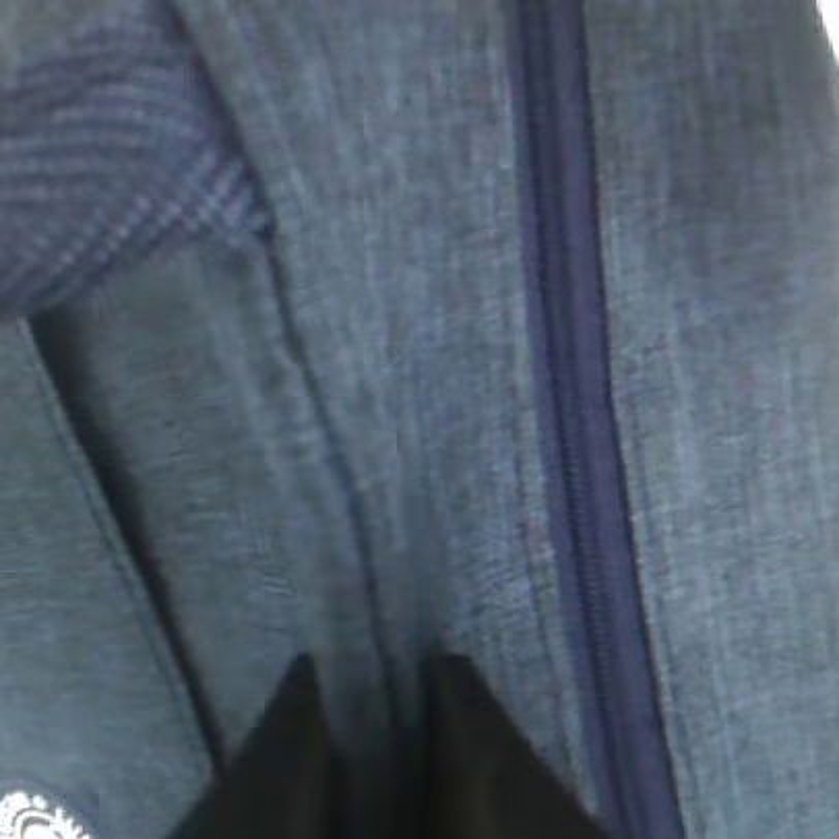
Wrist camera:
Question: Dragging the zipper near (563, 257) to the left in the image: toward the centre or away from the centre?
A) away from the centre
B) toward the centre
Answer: B) toward the centre

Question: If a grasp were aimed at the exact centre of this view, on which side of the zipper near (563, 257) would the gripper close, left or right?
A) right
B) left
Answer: B) left

